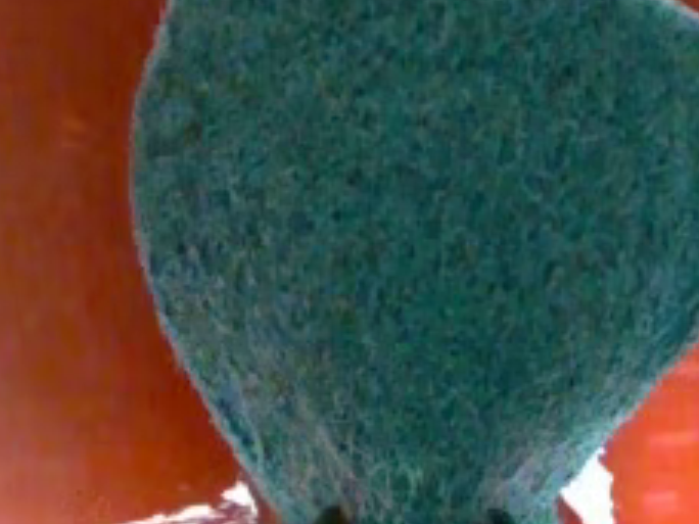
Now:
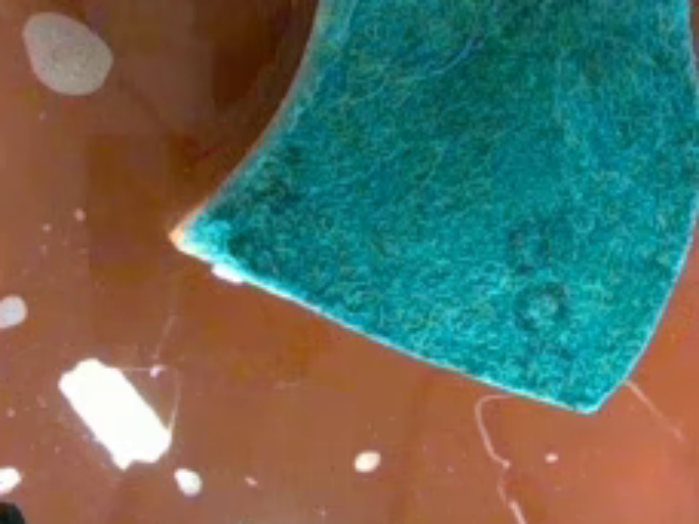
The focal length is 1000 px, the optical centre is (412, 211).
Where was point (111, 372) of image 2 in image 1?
out of view
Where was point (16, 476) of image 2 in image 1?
out of view
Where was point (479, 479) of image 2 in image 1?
out of view
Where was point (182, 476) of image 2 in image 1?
out of view
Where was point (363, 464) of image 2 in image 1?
out of view
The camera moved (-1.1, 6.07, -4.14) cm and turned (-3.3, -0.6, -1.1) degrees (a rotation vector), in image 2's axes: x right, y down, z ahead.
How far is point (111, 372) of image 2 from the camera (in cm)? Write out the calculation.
Match in image 1: out of view, so can't triangulate
Depth by eye ≈ 15.9 cm
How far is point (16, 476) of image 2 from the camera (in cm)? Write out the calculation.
Match in image 1: out of view, so can't triangulate
Depth by eye ≈ 16.0 cm
